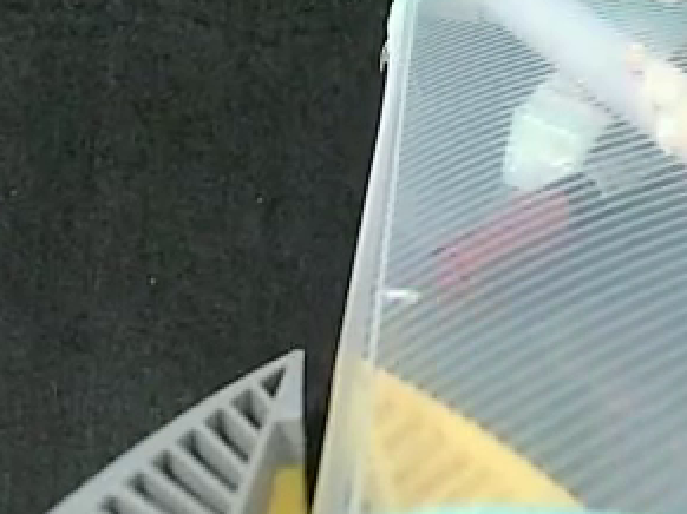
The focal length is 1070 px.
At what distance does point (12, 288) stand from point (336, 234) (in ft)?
0.301

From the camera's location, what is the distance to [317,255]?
304 millimetres

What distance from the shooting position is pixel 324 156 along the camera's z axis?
30.5cm

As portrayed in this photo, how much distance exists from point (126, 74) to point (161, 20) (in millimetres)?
19

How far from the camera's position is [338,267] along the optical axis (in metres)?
0.303

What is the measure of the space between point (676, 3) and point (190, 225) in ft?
0.469

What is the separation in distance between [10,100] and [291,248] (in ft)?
0.296

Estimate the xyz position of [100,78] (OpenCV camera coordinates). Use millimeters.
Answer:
(-69, -51, 306)

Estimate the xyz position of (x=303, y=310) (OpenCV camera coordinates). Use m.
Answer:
(-0.011, 0.015, 0.304)

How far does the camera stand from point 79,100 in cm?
30.6

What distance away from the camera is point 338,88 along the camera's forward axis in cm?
30.5

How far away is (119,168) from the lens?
305mm

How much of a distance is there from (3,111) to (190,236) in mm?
64

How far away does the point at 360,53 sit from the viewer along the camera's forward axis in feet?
1.003

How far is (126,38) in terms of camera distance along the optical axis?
30.7 cm

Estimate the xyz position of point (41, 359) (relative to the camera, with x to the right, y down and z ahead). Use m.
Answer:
(-0.084, 0.029, 0.305)

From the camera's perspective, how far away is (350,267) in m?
0.302

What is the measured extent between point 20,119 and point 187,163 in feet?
0.161
